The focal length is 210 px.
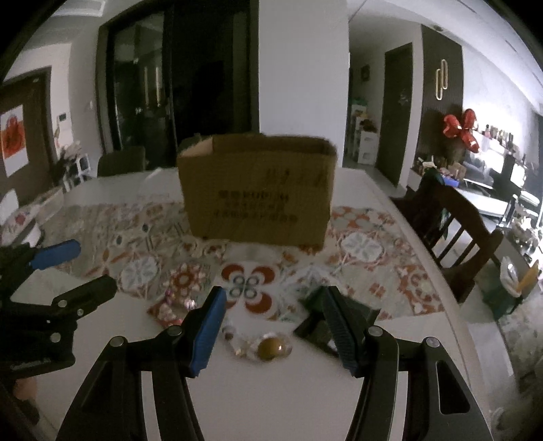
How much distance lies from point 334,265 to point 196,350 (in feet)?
0.853

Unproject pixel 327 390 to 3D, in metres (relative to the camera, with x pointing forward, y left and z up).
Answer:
(0.154, -0.051, -0.151)

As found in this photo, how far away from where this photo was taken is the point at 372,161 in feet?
10.337

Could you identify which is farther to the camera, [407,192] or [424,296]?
[407,192]

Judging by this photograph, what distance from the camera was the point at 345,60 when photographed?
3.160ft

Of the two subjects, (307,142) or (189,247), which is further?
(307,142)

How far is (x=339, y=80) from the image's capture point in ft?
3.467

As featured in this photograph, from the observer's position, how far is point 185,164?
272 millimetres

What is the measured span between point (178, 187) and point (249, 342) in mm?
510

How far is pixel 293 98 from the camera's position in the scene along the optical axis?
1162mm

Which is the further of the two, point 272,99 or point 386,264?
point 272,99

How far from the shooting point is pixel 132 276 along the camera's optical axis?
0.894 feet

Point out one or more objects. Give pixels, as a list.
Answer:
- dark flat packet [322,326]
- clear-wrapped brown candy [273,349]

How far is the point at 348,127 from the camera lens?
3.336 meters

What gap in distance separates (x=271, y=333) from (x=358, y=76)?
14.949 feet

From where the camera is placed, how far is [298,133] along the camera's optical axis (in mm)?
1302

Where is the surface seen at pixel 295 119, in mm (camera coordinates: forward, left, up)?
(1247, -139, 761)

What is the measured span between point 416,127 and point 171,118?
2.542 metres
